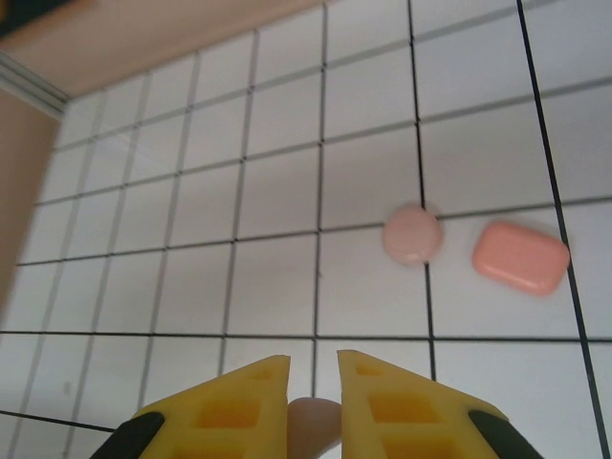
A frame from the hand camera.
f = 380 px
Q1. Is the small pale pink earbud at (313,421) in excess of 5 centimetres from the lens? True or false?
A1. True.

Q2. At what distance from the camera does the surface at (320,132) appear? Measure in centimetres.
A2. About 40.6 centimetres.

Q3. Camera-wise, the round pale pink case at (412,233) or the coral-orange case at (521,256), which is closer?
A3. the coral-orange case

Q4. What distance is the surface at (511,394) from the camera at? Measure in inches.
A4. Around 10.3 inches.

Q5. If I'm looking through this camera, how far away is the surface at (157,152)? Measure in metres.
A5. About 0.517 metres.

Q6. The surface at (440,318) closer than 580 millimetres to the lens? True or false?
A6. True.

